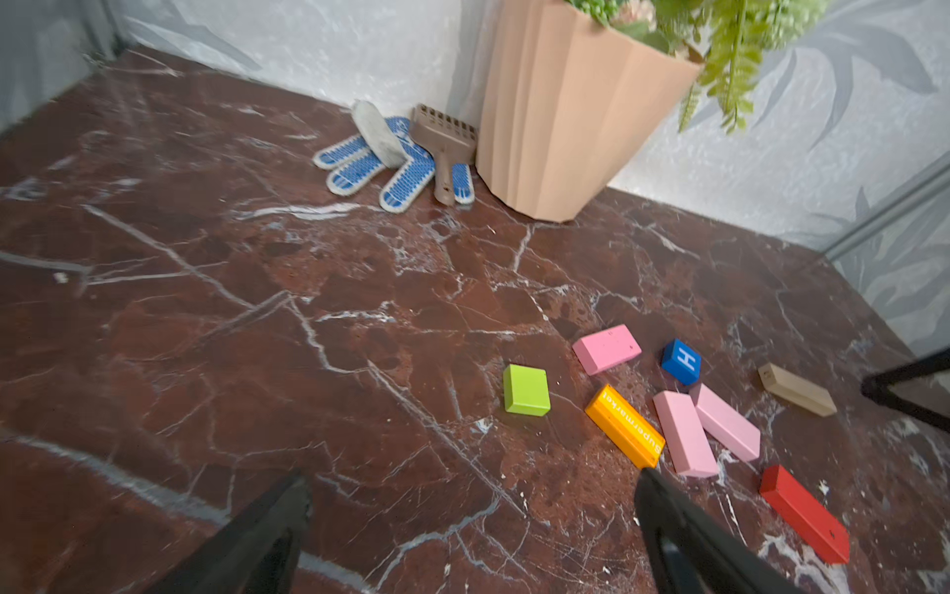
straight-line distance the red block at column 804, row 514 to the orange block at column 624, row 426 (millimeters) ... 163
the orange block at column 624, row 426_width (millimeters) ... 30
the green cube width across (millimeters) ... 35
